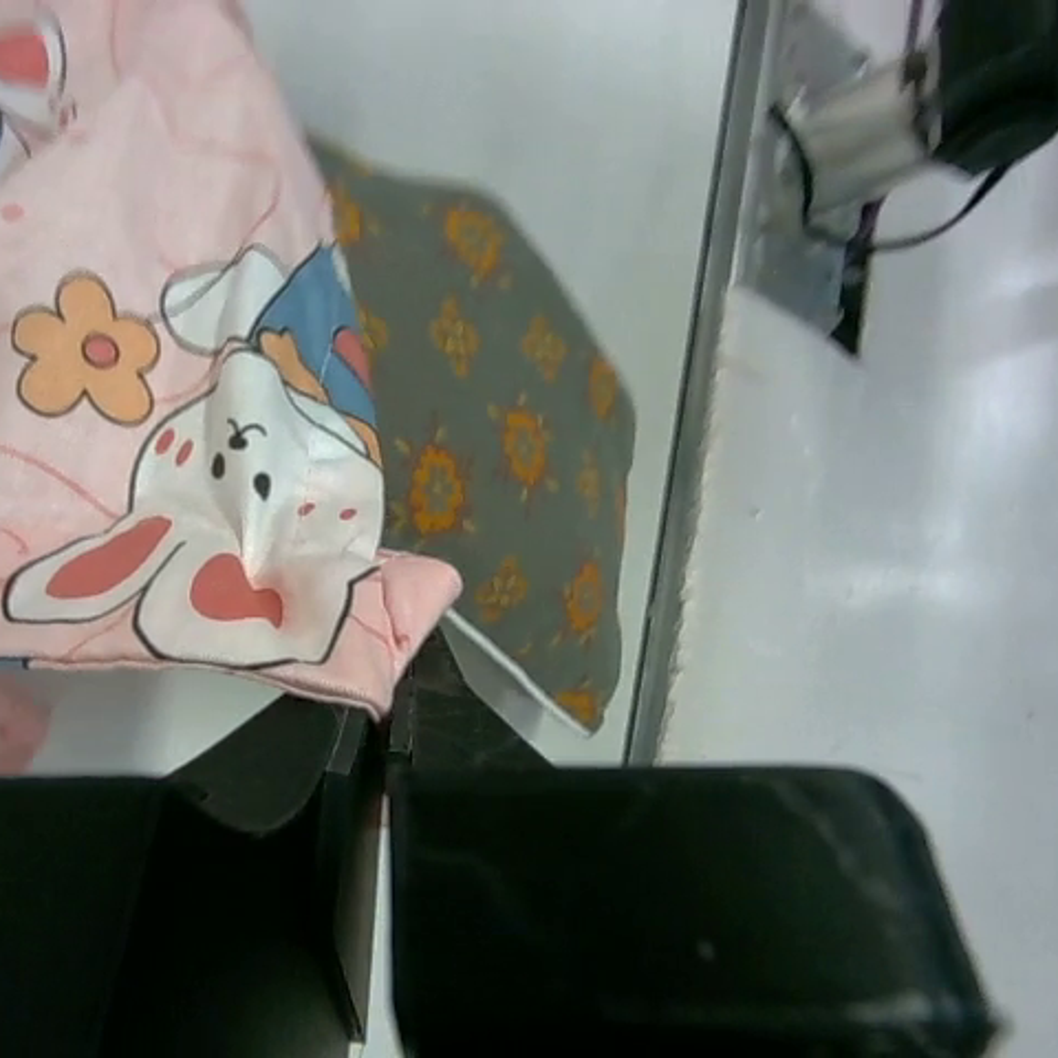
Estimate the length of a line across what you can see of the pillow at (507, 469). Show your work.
True span ≈ 23.5 cm
Edges: (457, 186), (549, 706)
Span in the image = √((549 - 457)² + (706 - 186)²) = 528 px
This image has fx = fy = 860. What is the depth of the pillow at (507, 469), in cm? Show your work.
Distance from the camera = focal length · true span / span in the image = 860 · 23.5 / 528 = 38.3 cm
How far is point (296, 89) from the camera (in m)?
0.346
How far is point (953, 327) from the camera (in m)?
0.588
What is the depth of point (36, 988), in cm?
3.3
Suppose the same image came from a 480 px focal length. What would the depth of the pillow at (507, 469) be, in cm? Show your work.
Distance from the camera = focal length · true span / span in the image = 480 · 23.5 / 528 = 21.4 cm
